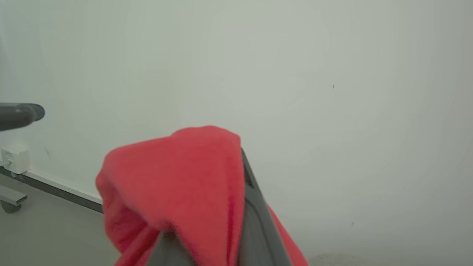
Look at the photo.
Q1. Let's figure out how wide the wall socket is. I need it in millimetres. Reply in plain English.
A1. Width-wise, the wall socket comes in at 102 millimeters.

